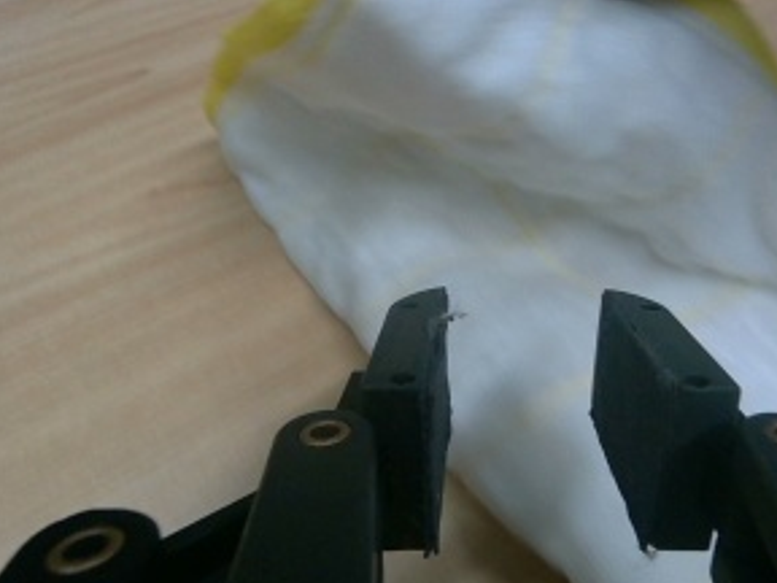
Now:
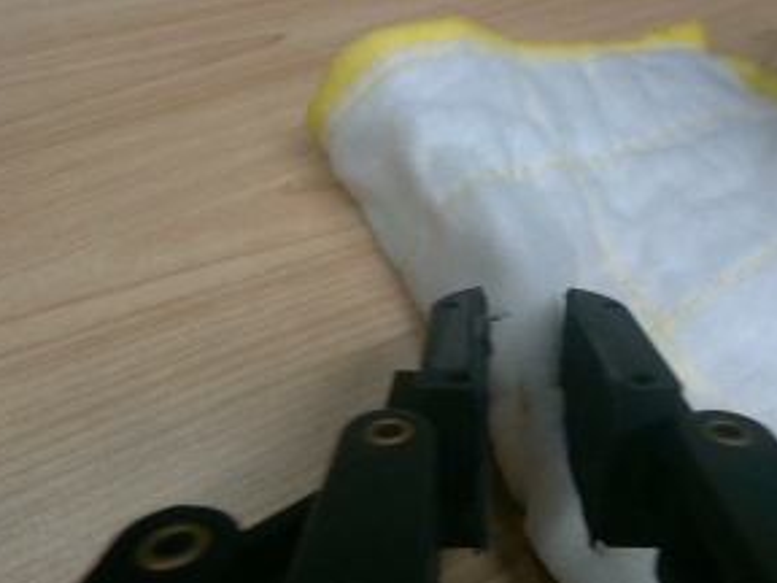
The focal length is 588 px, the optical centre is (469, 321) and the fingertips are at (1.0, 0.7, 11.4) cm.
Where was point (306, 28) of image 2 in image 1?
[169, 60]
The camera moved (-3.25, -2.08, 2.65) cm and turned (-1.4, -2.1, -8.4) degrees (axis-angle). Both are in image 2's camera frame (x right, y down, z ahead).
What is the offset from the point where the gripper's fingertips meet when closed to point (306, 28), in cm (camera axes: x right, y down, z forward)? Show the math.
In image 1: (169, 60)
Lens distortion: small
With the camera's turn undone = (169, 60) rotated by (1.4, 2.1, 8.4) degrees = (234, 8)
Parallax in x = 234 - 306 = -72 px
Pixels from centre = 234 - 469 = -235 px
Depth = (focal length * move right - pixels from centre * move ahead) / parallax = (588 * (-3.25) - (-235) * 2.65) / (-72) = (-1911 - (-622.75)) / (-72) = -1288.25 / (-72) = 17.9 cm
Right of the camera = (x - centre x) * depth / focal length = (306 - 469) * 17.9 / 588 = -5.0 cm
Down from the camera = (y - centre y) * depth / focal length = (28 - 321) * 17.9 / 588 = -8.9 cm
Offset = (right, down, depth) - fingertips = (-5.0, -8.9, 17.9) - (1.0, 0.7, 11.4) = (-6.0, -9.6, 6.5) cm
Between the fingers? no
